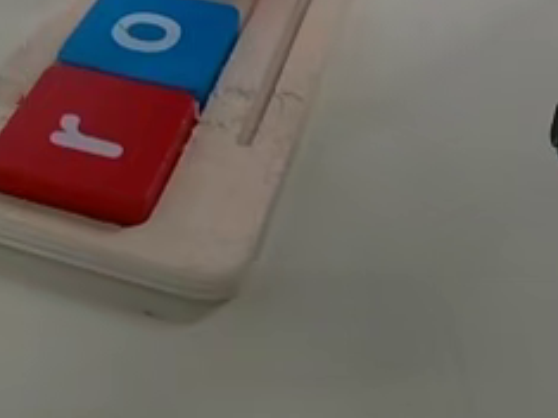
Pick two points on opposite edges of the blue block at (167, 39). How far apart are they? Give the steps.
True size ≈ 3.4 cm
Edges: (87, 17), (226, 56)
Size in pixels = √((226 - 87)² + (56 - 17)²) = 144 px
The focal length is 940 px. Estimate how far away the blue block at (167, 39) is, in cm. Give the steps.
Depth = focal length × true size / size in pixels = 940 × 3.4 / 144 = 22.2 cm
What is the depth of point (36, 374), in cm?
15.0
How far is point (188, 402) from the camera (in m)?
0.15
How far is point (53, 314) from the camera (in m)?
0.16
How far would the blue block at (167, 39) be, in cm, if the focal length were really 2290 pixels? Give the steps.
Depth = focal length × true size / size in pixels = 2290 × 3.4 / 144 = 54.1 cm
